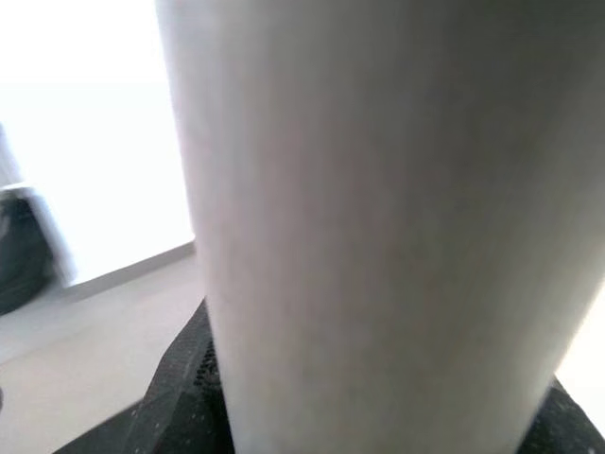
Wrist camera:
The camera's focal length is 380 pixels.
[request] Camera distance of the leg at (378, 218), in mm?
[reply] Its depth is about 45 mm.
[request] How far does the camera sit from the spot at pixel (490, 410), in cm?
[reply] Somewhere near 6 cm.
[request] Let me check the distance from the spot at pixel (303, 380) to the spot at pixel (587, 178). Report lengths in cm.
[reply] ~5 cm
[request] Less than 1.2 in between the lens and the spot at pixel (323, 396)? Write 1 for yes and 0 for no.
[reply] 0
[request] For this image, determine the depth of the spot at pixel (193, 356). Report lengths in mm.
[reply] Roughly 68 mm from the viewpoint.
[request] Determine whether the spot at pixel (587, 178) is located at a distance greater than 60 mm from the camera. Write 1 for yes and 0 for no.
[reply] 0
